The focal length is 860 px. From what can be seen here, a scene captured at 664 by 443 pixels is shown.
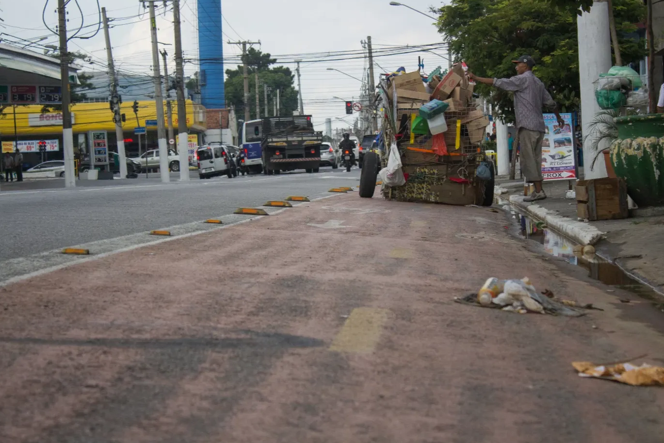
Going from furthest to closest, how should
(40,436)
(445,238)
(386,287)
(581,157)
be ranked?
1. (581,157)
2. (445,238)
3. (386,287)
4. (40,436)

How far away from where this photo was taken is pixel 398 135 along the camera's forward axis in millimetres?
13012

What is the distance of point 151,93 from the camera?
7285cm

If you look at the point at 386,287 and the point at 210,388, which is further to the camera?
the point at 386,287

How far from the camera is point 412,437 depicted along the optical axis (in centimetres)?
272

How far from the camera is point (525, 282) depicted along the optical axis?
5.19 m

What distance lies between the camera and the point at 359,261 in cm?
634

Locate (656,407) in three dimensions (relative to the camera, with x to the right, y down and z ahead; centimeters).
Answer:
(119, 68, 316)

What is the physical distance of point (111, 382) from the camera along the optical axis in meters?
3.10

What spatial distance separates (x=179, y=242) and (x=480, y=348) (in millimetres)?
3910

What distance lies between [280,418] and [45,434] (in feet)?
2.39

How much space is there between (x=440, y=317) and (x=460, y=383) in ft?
3.91

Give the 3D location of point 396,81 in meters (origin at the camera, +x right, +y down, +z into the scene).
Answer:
(0.98, -2.11, 12.96)

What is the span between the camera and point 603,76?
1038cm

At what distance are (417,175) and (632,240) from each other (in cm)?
537

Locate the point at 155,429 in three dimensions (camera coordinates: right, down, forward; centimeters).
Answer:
(-55, 64, 268)

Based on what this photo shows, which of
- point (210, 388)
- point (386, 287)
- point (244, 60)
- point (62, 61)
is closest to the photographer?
point (210, 388)

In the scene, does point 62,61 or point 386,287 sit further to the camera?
point 62,61

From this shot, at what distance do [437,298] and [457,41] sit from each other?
16.4 m

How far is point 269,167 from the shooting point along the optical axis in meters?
39.4

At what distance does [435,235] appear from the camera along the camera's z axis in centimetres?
869

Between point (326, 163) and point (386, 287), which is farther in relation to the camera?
point (326, 163)

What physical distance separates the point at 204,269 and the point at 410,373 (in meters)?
2.57
